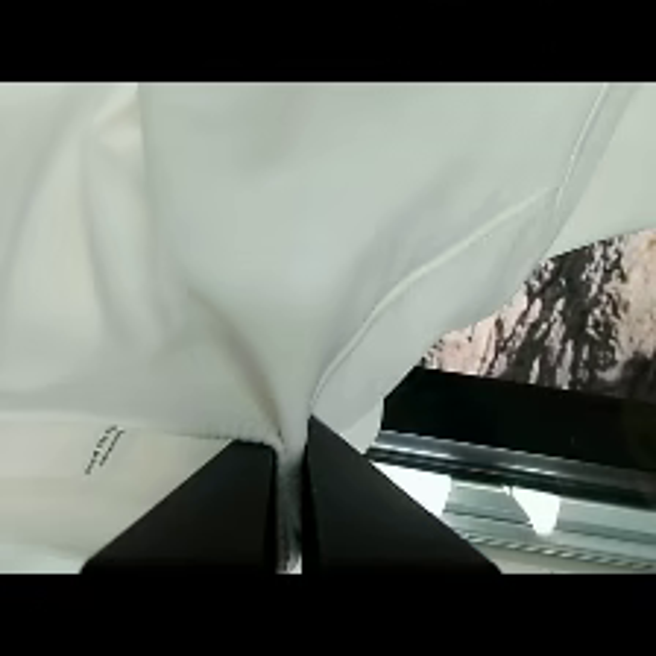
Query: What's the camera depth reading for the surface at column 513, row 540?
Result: around 41.8 centimetres
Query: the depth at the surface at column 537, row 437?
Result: around 39.7 centimetres
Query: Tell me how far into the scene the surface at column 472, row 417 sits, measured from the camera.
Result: around 39.8 centimetres
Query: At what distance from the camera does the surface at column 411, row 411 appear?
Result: around 40.2 centimetres
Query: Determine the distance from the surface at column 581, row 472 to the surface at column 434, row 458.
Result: around 8.6 centimetres
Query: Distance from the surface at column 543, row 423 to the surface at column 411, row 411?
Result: around 7.6 centimetres
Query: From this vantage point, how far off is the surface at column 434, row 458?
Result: around 41.0 centimetres
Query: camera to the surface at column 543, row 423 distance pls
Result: around 39.4 centimetres
